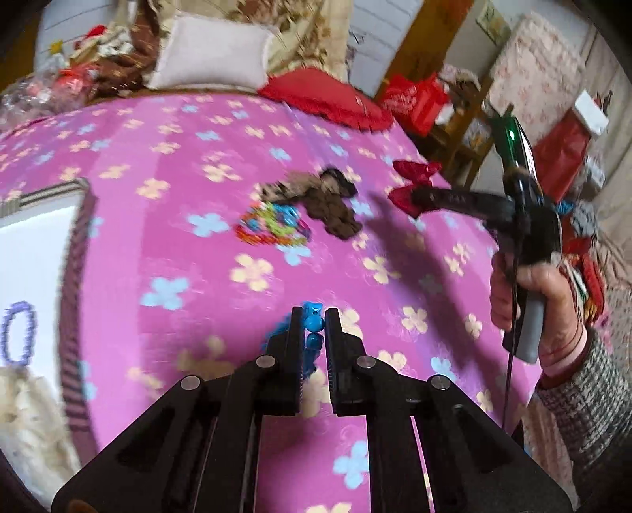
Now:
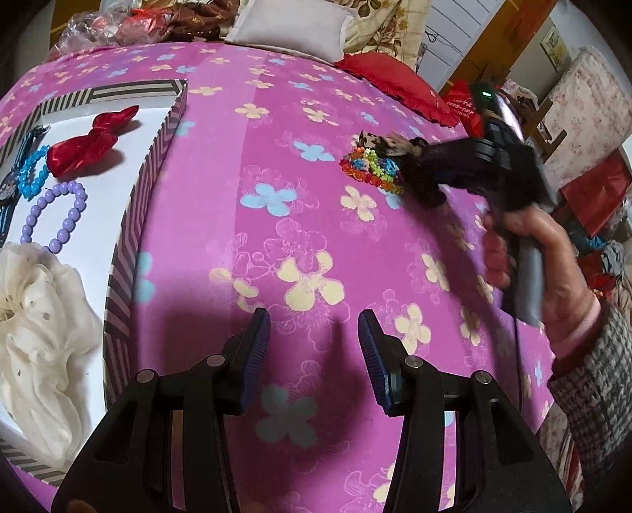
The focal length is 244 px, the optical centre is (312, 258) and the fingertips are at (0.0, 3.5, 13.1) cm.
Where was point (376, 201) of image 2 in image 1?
[272, 263]
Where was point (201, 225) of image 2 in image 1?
[115, 330]
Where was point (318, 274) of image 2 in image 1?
[209, 359]
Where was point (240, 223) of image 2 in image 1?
[142, 323]
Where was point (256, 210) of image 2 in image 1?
[153, 308]
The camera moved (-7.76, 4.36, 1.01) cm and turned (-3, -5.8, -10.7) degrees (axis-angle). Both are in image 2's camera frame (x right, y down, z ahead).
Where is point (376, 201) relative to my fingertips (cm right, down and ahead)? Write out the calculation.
Match in image 1: (272, 263)
Lens distortion: small
Corrected for the turn = (272, 263) rotated by (3, 5.8, 10.7) degrees = (298, 245)
Shift in x = 298 − 376 = -78 px
Pixels from centre = 298 − 312 = -14 px
Depth = (focal length × move right − pixels from centre × move ahead) / shift = (244 × (-7.76) − (-14) × 1.01) / (-78) = (-1893.44 − (-14.14)) / (-78) = -1879.3 / (-78) = 24.1 cm
Right of the camera ≈ 6.6 cm
Down from the camera ≈ -5.8 cm
Offset = (right, down, depth) − fingertips = (6.6, -5.8, 24.1) − (0.0, 3.5, 13.1) = (6.6, -9.3, 11.0) cm
Is that point where the fingertips would close? no
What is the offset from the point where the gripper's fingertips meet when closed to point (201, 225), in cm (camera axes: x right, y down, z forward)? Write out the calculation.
Match in image 1: (115, 330)
Lens distortion: too large to triangulate
Depth ≈ 15.0 cm
Right of the camera ≈ -7.4 cm
Down from the camera ≈ -2.2 cm
Offset = (right, down, depth) − fingertips = (-7.4, -2.2, 15.0) − (0.0, 3.5, 13.1) = (-7.4, -5.7, 1.9) cm
Is that point where the fingertips would close? no
